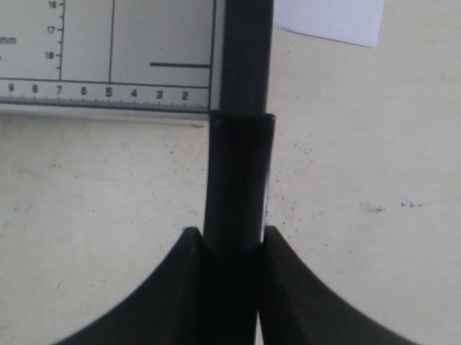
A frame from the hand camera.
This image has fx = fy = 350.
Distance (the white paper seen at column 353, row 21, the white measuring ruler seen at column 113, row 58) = 10.4 centimetres
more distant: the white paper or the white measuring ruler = The white paper
